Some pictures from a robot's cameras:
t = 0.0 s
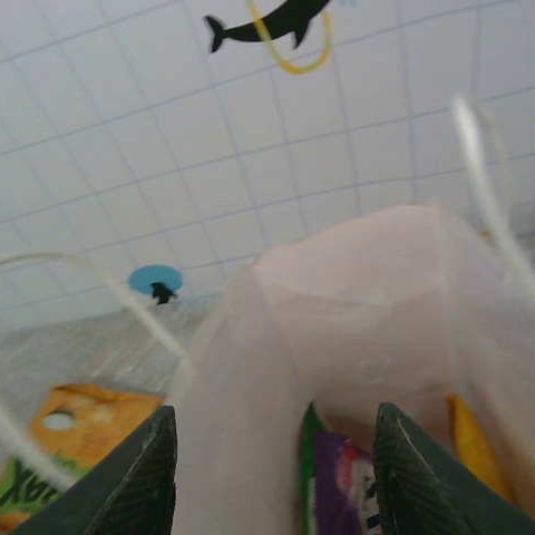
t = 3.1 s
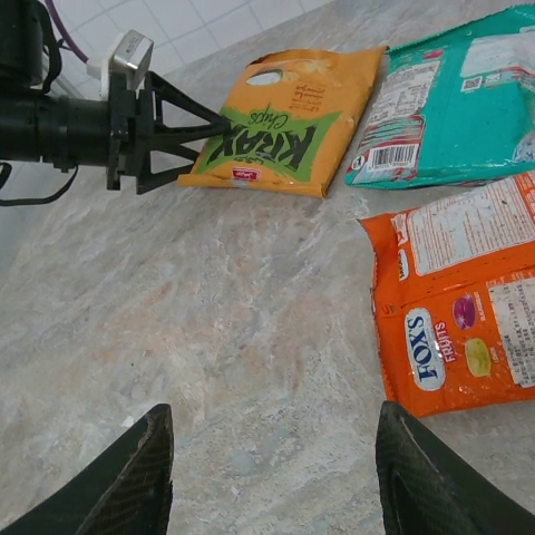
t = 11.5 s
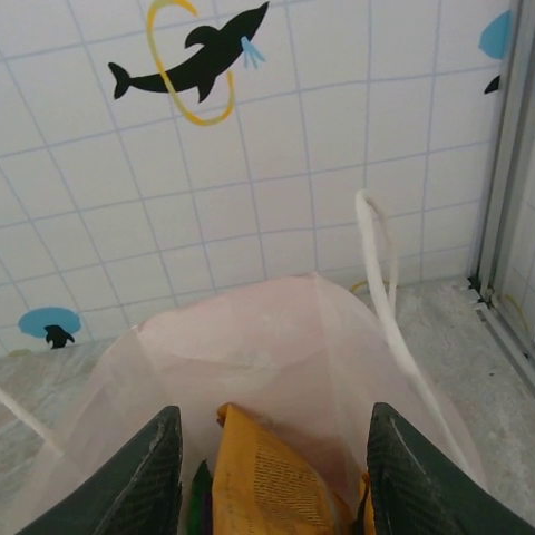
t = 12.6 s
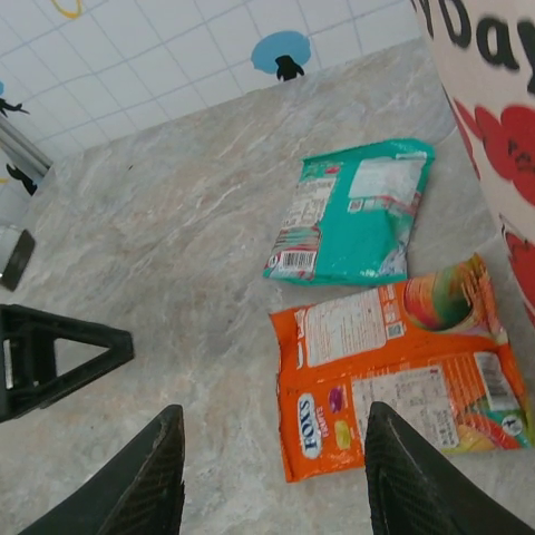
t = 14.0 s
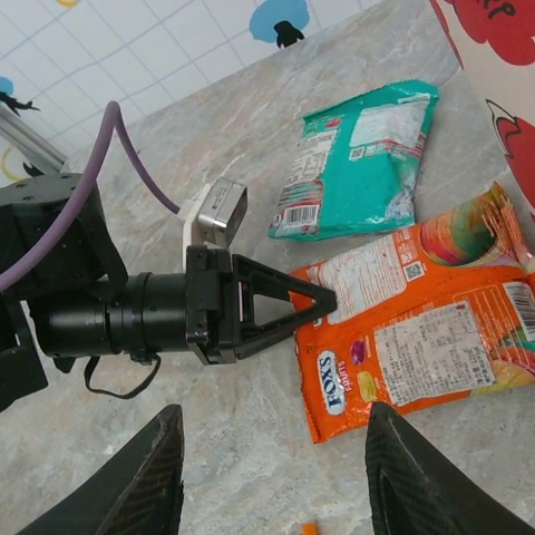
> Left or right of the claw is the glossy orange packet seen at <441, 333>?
right
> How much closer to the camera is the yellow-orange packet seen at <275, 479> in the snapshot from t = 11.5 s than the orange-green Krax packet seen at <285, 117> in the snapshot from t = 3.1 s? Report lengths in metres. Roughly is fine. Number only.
0.12
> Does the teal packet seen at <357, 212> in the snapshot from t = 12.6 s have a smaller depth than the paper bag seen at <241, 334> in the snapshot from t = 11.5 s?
No
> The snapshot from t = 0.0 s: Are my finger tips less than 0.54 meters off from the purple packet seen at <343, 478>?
Yes
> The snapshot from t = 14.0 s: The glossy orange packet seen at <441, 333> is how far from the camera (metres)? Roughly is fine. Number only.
0.25
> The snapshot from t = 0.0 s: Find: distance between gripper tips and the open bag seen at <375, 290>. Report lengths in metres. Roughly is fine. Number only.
0.18
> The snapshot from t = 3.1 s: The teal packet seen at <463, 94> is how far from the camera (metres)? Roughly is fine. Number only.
0.29
